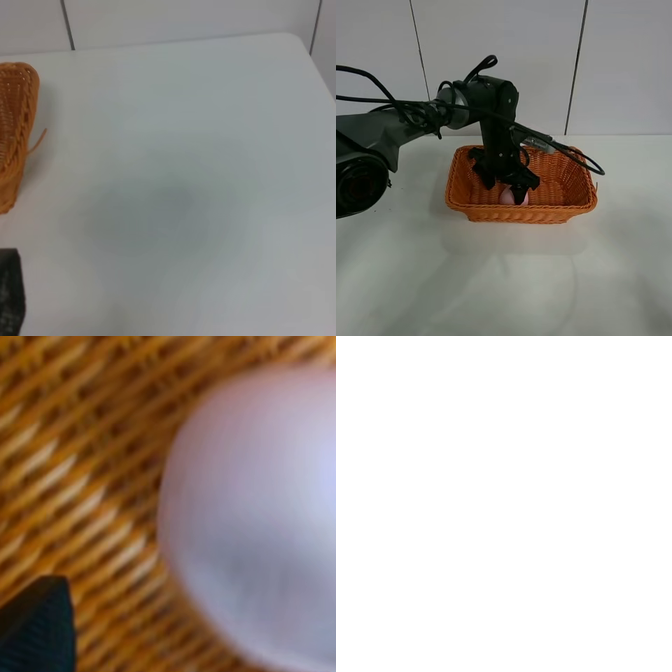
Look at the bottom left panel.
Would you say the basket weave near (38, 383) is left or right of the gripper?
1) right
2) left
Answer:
2) left
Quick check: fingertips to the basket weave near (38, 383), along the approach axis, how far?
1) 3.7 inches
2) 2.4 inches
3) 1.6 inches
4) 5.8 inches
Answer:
3) 1.6 inches
